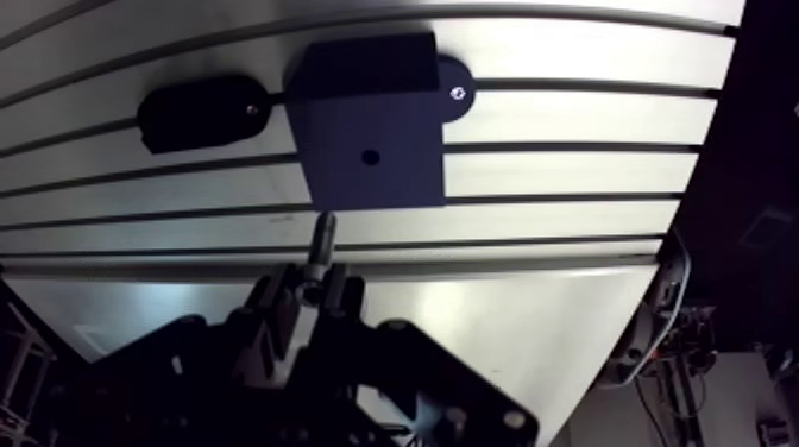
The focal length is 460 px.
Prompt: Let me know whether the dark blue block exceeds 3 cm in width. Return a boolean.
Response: true

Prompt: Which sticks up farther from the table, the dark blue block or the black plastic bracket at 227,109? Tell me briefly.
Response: The dark blue block is taller.

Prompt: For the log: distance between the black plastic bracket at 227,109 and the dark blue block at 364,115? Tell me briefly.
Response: My estimate is 11.5 cm.

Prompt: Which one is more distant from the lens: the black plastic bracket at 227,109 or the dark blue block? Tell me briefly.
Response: The black plastic bracket.

